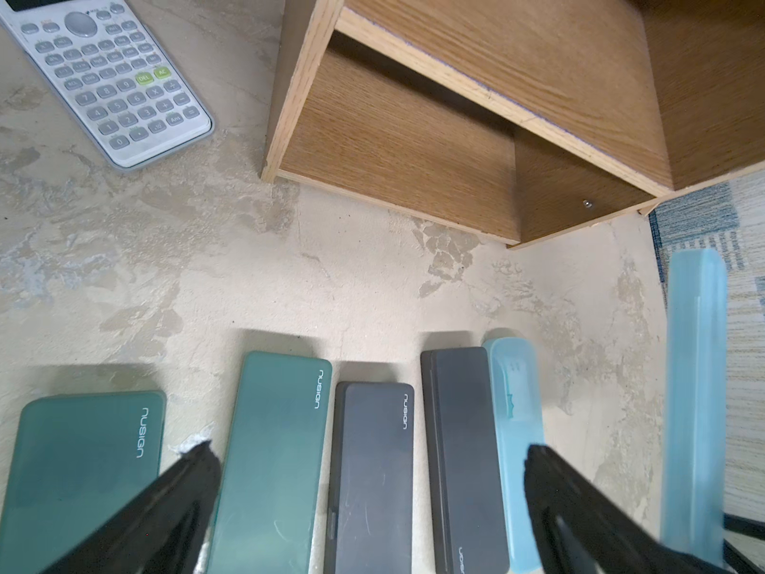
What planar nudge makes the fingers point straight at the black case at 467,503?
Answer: 8.3cm right, then 21.2cm down.
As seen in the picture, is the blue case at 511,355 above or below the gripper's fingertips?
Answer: Above.
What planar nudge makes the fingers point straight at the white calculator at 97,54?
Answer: 20.1cm left, then 11.9cm up.
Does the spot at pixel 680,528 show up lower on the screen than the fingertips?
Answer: Yes.
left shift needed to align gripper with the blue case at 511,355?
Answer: No.
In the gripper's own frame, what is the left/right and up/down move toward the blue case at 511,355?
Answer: 15.3cm right, then 14.6cm down.
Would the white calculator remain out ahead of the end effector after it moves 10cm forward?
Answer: Yes.
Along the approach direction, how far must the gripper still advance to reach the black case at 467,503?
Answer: 11.0cm.
